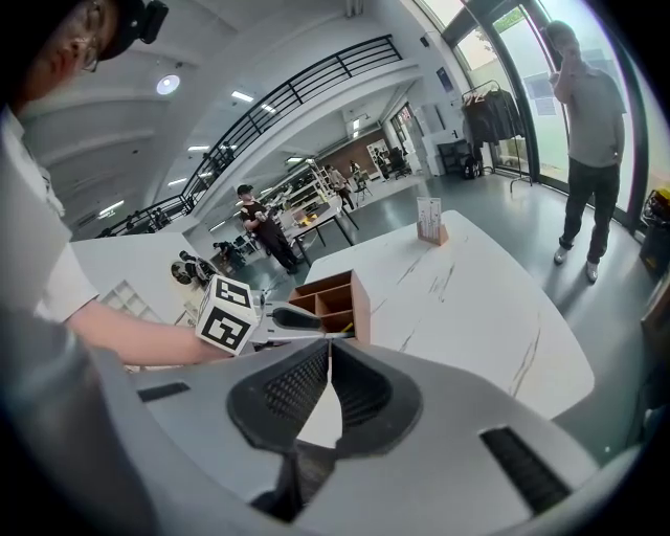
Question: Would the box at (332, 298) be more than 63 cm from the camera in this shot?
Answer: No.

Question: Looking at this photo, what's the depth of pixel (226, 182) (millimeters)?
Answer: The depth is 3616 mm.

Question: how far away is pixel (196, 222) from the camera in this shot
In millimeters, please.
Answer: I'd say 4083 mm.

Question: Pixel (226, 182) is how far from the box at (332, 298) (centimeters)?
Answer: I get 498.4 cm.

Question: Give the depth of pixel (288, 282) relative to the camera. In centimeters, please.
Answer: It's roughly 260.3 cm from the lens.

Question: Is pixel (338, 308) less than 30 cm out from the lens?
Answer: No.

